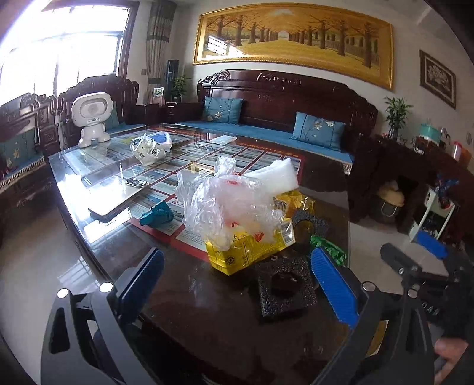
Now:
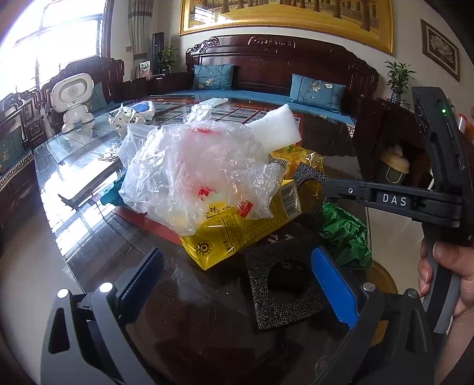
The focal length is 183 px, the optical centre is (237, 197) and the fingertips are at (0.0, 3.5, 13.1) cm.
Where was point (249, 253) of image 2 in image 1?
[258, 265]
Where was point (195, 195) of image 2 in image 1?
[229, 227]
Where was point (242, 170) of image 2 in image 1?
[258, 212]
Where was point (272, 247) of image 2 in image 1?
[275, 262]
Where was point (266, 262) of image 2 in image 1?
[270, 271]
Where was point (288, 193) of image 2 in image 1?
[286, 227]
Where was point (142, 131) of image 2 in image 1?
[188, 176]
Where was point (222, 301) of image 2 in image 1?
[236, 299]
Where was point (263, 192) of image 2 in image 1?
[271, 227]
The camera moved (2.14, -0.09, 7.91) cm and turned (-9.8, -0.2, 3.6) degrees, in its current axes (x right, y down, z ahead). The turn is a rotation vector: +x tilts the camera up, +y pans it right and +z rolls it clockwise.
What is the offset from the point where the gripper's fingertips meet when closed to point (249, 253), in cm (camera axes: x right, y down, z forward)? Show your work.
In image 1: (258, 265)
Lens distortion: too large to triangulate
Estimated depth ≈ 14.1 cm
Right of the camera ≈ 0.9 cm
Down from the camera ≈ 4.5 cm
From the fingertips = (right, down, depth) - fingertips = (0.9, 4.5, 14.1) - (0.0, 3.5, 13.1) = (0.9, 1.0, 1.0) cm
Between the fingers? maybe
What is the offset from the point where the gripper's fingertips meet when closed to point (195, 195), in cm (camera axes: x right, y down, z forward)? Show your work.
In image 1: (229, 227)
Lens distortion: small
With the camera's turn undone = (229, 227) rotated by (9.8, 0.2, -3.6) degrees = (231, 196)
Shift in x = 231 - 195 = 36 px
Pixels from centre = 231 - 237 = -6 px
Depth = (focal length · move right - pixels from centre · move ahead) / shift = (183 · 2.14 - (-6) · 7.91) / 36 = (391.62 - (-47.46)) / 36 = 439.08 / 36 = 12.2 cm
Right of the camera = (x - centre x) · depth / focal length = (195 - 237) · 12.2 / 183 = -2.8 cm
Down from the camera = (y - centre y) · depth / focal length = (195 - 197) · 12.2 / 183 = -0.1 cm
From the fingertips = (right, down, depth) - fingertips = (-2.8, -0.1, 12.2) - (0.0, 3.5, 13.1) = (-2.8, -3.6, -0.9) cm
Between the fingers? no
